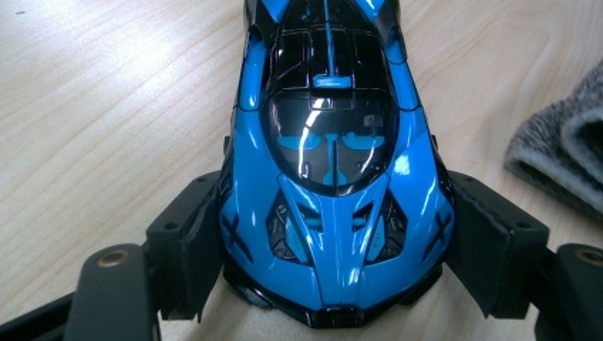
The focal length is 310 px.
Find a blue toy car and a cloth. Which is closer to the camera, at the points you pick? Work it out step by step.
Blue toy car: pixel (336, 203), depth: about 7.6 cm
Cloth: pixel (553, 158), depth: about 10.5 cm
Comparison: 7.6 < 10.5
Closer: blue toy car
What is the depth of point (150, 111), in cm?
13.4
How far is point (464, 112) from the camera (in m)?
0.133
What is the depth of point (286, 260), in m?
0.073
